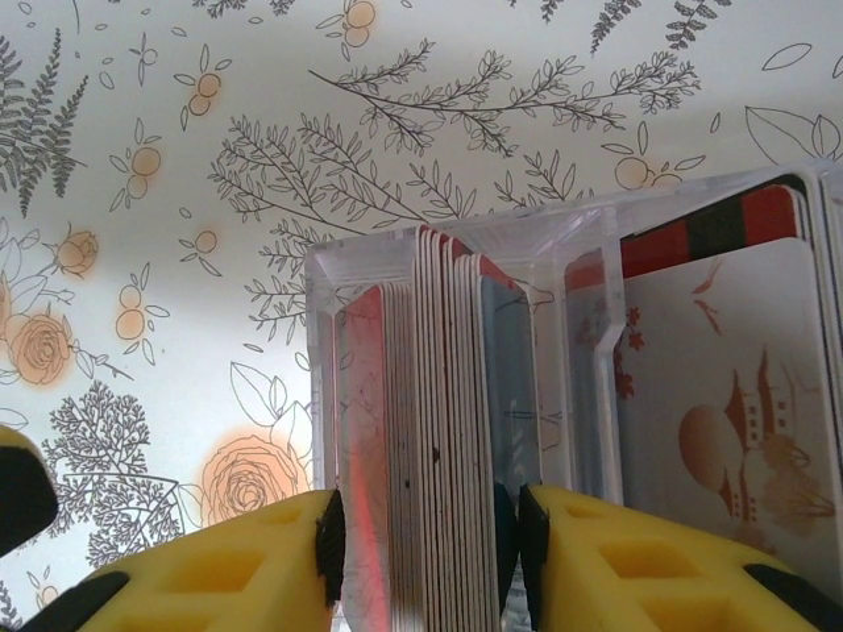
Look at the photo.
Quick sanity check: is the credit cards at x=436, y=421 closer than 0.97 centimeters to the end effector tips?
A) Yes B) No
B) No
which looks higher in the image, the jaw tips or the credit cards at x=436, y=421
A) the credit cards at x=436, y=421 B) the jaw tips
A) the credit cards at x=436, y=421
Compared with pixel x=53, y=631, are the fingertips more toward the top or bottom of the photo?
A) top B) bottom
A) top
